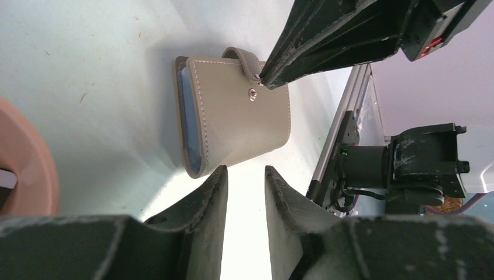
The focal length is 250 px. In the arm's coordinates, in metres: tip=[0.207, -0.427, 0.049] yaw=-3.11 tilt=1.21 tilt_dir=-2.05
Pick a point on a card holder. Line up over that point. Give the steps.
Card holder: pixel (233, 113)
Going straight down, the gripper lands at: (200, 169)
Offset right in the picture ≈ 0.005 m
Offset up in the picture ≈ 0.037 m
Picture right, in the arm's axes = (cos(yaw), sin(yaw)) = (cos(-3.11), sin(-3.11)) = (-1.000, -0.032)
Picture up, in the arm's axes = (-sin(yaw), cos(yaw)) = (0.032, -1.000)
Move = offset right * picture right + offset up * picture up = 0.005 * (-1.000, -0.032) + 0.037 * (0.032, -1.000) = (-0.004, -0.037) m
New position = tip + move = (0.207, -0.427) + (-0.004, -0.037) = (0.203, -0.464) m
Distance to move = sqrt((-0.004)^2 + (-0.037)^2) = 0.037 m
Already lined up (within 0.02 m)? 0.037 >= 0.02, so no
